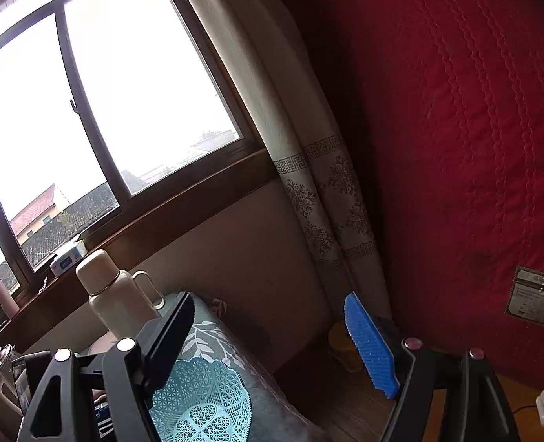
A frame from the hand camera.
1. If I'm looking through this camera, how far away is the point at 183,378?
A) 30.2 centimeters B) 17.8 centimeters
A) 30.2 centimeters
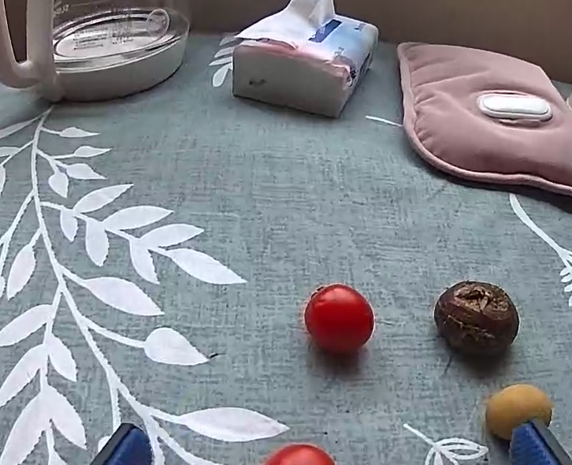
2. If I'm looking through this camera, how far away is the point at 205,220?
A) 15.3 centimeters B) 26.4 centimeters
B) 26.4 centimeters
